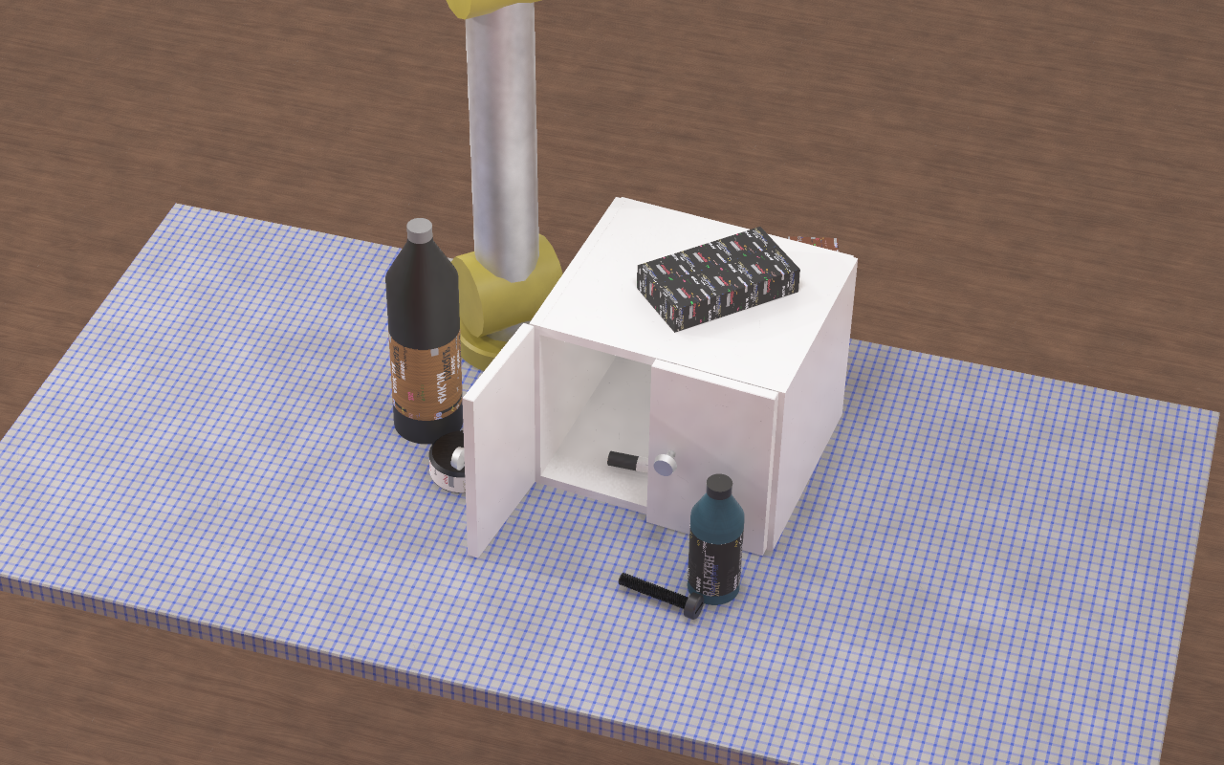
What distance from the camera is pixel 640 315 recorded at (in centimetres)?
287.7

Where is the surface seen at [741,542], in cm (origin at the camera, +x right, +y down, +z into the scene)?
(15.0, 18.5, 283.0)

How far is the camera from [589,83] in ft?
17.20

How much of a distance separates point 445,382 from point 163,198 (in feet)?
6.72

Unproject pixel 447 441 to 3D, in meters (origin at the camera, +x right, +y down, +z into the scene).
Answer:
(-0.204, 0.073, 3.028)

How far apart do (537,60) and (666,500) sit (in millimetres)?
2526

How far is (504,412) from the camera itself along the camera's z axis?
2.86 m

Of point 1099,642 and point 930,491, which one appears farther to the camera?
point 930,491

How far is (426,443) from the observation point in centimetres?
307.4

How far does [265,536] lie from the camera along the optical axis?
115.99 inches

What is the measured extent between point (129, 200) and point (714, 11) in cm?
139.9

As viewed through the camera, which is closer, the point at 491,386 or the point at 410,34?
the point at 491,386

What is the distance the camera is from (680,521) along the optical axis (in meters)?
2.95

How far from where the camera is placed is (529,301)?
3.13m

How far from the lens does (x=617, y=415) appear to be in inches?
122.12

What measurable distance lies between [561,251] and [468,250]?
0.18 metres

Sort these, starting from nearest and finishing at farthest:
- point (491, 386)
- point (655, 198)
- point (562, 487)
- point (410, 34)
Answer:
point (491, 386) → point (562, 487) → point (655, 198) → point (410, 34)

